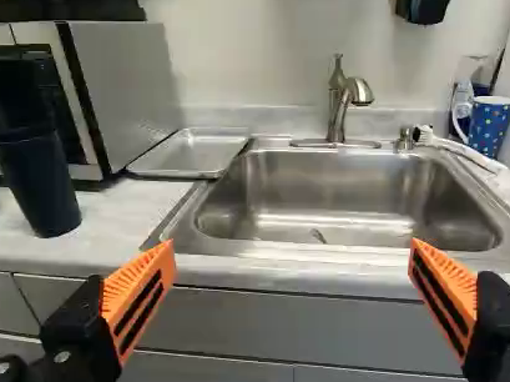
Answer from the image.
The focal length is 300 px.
Sliding the faucet at (357, 90) away from the dark cup at (30, 155)? Push it right or left, as the camera sees it?
=> right
Someone told to hand over the left one of the faucet at (357, 90) and the blue dotted cup at (493, 111), as seen in this photo, gives the faucet at (357, 90). Was that wrong?
=> no
If the left half of the photo were blacked out, could you still see the dark cup at (30, 155)?
=> no
Would the left arm have the shorter reach to the microwave at (94, 78), if arms stood at the photo's left and right edges?
=> yes
If the image were rotated 180 degrees, which side would the microwave at (94, 78) be on, right or left?
=> right
